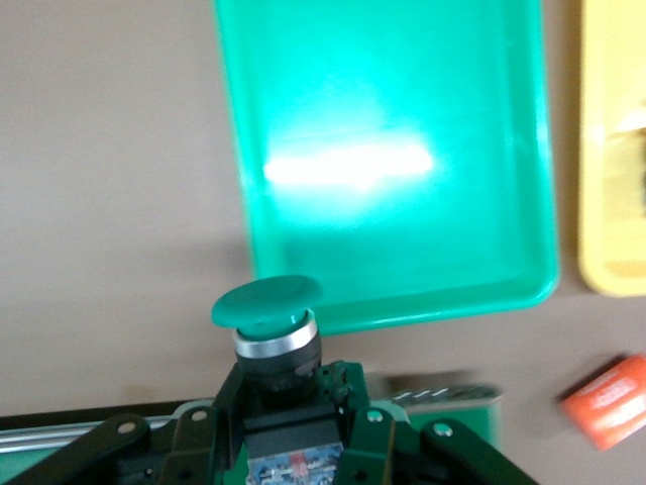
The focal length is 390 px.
The difference in camera distance, pixel (517, 320) minus the green-capped button located at (267, 303), is 21.7 centimetres.
Between pixel (323, 247) and pixel (170, 423), the one lying at greater depth is pixel (323, 247).
The camera is separated from pixel (566, 281) by 35.2 centimetres.
The distance from the camera to pixel (211, 54) is 32.5 centimetres.
